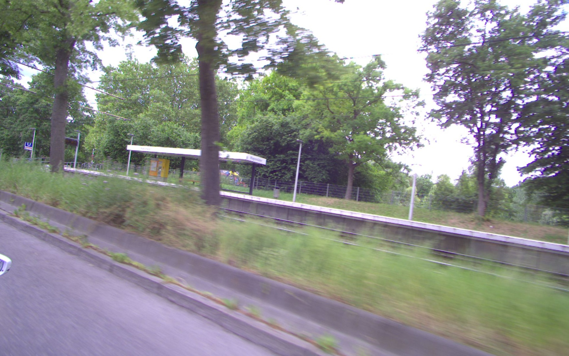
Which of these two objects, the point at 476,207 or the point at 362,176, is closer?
the point at 476,207

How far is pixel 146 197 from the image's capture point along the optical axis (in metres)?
5.13

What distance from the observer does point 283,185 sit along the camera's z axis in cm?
2611

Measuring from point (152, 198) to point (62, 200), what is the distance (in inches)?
110

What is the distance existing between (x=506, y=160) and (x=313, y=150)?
1491 cm

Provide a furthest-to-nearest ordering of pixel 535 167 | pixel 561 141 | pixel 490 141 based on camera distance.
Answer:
1. pixel 561 141
2. pixel 535 167
3. pixel 490 141

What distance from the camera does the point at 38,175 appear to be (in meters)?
7.94

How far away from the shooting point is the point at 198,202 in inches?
242

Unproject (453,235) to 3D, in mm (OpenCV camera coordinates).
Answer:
(7553, 2148, 13166)

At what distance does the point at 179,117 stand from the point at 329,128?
2642 centimetres

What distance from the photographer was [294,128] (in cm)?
2542

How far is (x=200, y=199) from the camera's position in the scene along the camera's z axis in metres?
6.63

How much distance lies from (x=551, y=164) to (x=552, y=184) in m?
1.22

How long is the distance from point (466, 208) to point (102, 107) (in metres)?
43.6

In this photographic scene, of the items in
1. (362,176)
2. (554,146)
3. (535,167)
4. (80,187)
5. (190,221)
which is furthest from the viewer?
(362,176)

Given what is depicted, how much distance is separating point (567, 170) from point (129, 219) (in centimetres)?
2244

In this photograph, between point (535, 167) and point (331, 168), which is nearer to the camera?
point (535, 167)

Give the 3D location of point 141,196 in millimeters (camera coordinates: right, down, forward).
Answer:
(-2739, 195, 5549)

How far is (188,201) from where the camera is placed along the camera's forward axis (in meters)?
6.06

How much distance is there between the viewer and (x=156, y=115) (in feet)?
133

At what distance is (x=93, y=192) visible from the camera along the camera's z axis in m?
5.65

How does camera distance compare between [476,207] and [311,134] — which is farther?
[311,134]

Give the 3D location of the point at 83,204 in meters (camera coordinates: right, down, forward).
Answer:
(-3.90, 0.35, 5.64)
